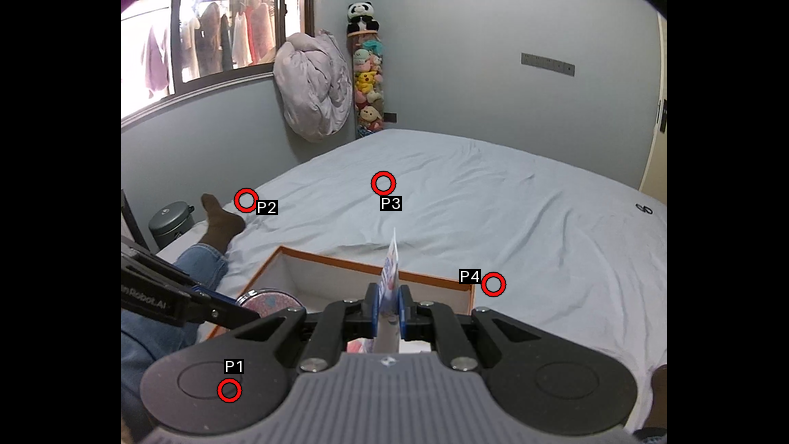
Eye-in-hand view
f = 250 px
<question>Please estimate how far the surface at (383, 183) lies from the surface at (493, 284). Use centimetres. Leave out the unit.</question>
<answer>44.0</answer>
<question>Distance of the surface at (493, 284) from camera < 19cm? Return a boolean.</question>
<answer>false</answer>
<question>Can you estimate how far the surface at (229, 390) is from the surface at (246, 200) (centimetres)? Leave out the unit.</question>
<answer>78.0</answer>
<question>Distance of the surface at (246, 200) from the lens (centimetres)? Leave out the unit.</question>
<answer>70.1</answer>
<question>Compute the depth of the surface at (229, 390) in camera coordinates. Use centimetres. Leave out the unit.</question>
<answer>4.3</answer>
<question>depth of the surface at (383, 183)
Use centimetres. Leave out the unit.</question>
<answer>73.7</answer>
